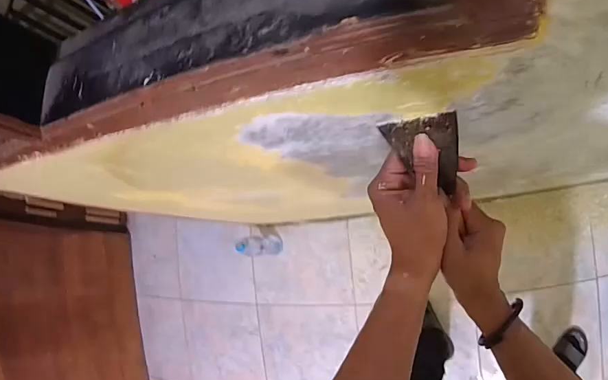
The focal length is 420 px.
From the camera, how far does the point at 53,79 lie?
1.155 feet

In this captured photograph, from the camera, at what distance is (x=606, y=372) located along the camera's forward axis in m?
0.965

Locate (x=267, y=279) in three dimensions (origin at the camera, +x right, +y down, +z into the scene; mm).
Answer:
(-143, 327, 1529)

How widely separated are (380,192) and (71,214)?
1588 mm

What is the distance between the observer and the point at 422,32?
208 millimetres

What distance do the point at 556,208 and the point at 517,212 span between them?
0.121m

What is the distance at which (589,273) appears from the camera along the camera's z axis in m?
1.030

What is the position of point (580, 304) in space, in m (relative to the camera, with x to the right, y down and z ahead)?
(0.796, 0.376, 1.041)

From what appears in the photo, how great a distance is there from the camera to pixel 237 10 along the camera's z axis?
249 mm

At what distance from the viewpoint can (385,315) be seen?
1.218 ft

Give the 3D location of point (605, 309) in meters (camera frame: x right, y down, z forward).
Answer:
(0.863, 0.398, 0.995)

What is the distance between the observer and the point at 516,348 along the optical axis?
354 millimetres

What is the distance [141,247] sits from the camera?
1852 mm

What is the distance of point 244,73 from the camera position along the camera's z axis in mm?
256
